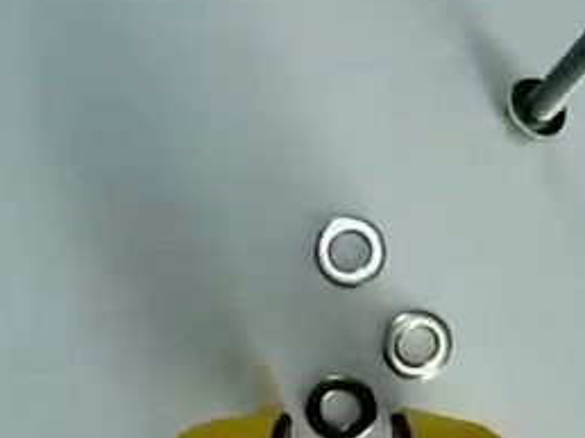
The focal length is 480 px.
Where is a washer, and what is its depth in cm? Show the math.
Pixel: (345, 225)
Edges: (350, 216), (350, 287)
Size in pixels = 287 - 216 = 71 px
Actual size ≈ 2.0 cm
Distance = focal length * actual size / size in pixels = 480 * 2.0 / 71 = 13.5 cm
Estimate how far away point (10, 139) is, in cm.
14.2
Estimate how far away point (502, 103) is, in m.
0.142
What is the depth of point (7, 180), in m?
0.139
